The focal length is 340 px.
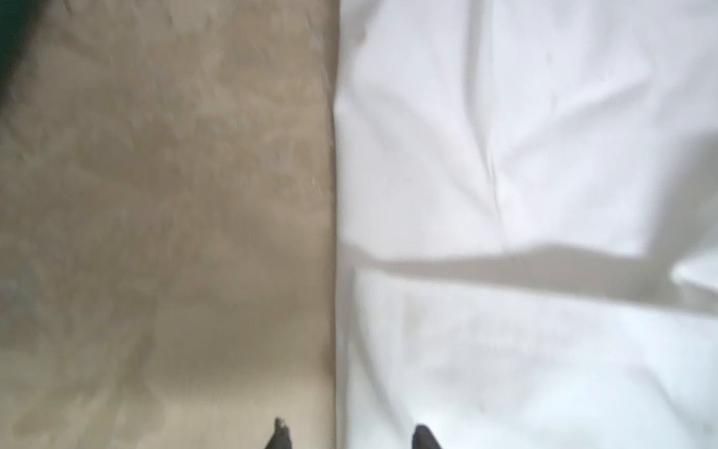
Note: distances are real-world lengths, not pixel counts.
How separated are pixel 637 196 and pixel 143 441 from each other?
223 mm

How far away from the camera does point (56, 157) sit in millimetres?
127

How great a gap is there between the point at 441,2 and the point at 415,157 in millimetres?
64

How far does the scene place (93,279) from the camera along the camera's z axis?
125 mm

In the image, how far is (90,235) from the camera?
126 mm

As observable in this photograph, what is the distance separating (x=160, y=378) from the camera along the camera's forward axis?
0.409 ft

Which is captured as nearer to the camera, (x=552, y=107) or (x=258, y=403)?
(x=258, y=403)

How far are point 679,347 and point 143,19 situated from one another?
9.51 inches

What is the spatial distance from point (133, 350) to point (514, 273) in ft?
0.499

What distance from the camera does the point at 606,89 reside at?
16.1 cm

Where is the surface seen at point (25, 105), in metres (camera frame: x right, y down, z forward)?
(-0.124, -0.041, 0.127)

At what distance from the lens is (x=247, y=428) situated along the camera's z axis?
12.8 centimetres

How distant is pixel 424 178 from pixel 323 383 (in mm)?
90

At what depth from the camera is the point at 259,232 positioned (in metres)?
0.138

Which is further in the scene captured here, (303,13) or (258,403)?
(303,13)

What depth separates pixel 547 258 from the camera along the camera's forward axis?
0.145m

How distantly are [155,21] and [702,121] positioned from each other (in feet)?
0.809

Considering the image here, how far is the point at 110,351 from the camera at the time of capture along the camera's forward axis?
123 mm

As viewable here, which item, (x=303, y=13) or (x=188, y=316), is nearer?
(x=188, y=316)

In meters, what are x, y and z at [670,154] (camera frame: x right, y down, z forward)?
(0.143, -0.030, 0.161)

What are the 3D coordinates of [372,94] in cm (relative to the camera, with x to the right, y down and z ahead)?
(0.5, -5.1, 14.9)
